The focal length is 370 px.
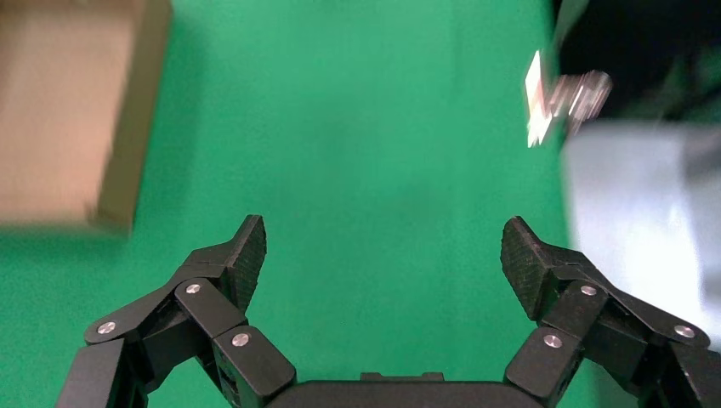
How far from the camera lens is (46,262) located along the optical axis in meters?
0.291

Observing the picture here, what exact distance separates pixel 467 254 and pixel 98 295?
29.0 centimetres

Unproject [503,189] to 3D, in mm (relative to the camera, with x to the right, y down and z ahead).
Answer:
(118, -16, 305)

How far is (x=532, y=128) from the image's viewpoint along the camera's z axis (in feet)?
1.040

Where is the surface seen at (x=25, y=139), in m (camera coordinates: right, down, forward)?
(-0.278, -0.057, 0.304)

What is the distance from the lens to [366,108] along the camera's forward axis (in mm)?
319

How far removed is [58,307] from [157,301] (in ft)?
0.857

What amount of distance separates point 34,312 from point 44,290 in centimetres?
1.7

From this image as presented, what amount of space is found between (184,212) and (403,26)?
0.823ft

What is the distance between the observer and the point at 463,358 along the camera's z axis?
27.9 cm

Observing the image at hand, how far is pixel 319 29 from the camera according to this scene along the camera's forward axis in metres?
0.334

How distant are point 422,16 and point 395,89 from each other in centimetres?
7.9

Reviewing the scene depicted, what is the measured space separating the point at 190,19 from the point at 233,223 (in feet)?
0.641

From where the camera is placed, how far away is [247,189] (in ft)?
0.995

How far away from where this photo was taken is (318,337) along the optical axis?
0.281 m

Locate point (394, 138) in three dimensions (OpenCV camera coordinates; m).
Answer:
(0.028, -0.059, 0.313)

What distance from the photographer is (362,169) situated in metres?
0.307

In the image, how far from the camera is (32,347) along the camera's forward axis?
0.278m
